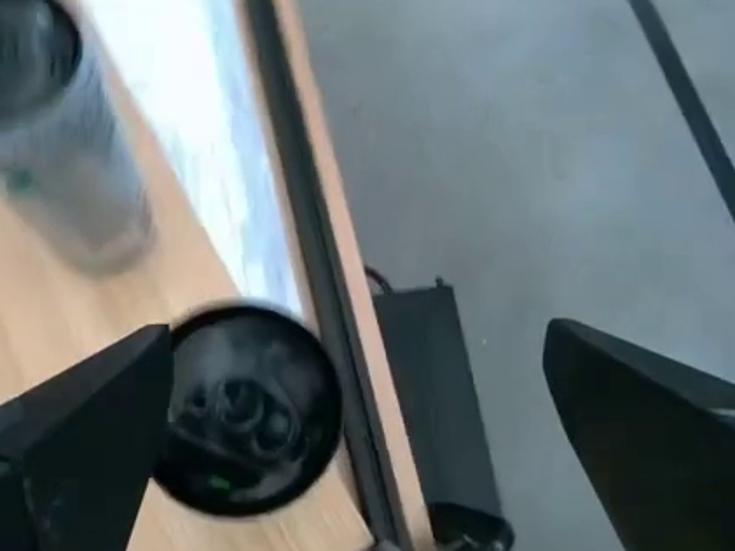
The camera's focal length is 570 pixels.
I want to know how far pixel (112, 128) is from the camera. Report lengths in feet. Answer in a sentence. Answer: From where the picture was taken, pixel (112, 128) is about 0.6 ft away.
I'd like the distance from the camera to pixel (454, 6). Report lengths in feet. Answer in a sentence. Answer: Looking through the camera, pixel (454, 6) is about 5.0 ft away.
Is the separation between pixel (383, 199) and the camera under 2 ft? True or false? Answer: False.
